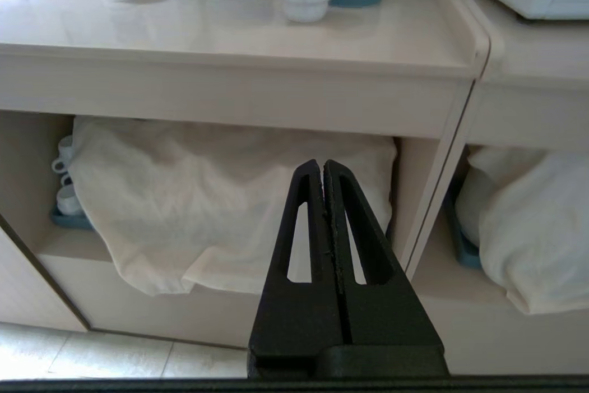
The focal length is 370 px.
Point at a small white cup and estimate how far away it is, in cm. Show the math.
Pixel: (67, 201)
Endpoints: (61, 187), (73, 215)
Span in pixels = √((73 - 61)² + (215 - 187)²) = 30 px
Physical span ≈ 7.1 cm
Depth = focal length × physical span / span in pixels = 370 × 7.1 / 30 = 87.6 cm
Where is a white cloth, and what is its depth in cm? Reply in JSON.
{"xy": [181, 183], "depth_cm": 75.3}
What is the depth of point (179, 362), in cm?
103.8
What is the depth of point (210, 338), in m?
1.02
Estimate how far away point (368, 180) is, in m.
0.72
